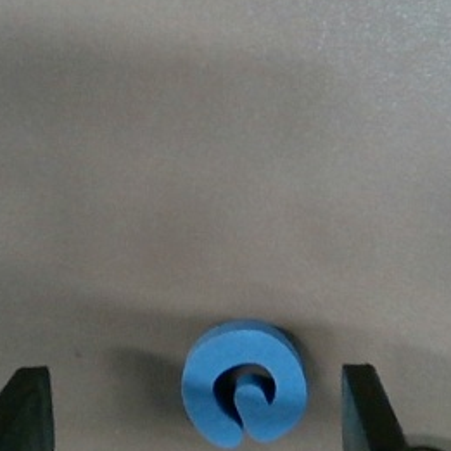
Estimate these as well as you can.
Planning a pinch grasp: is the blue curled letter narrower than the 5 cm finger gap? Yes
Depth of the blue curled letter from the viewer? 17 cm
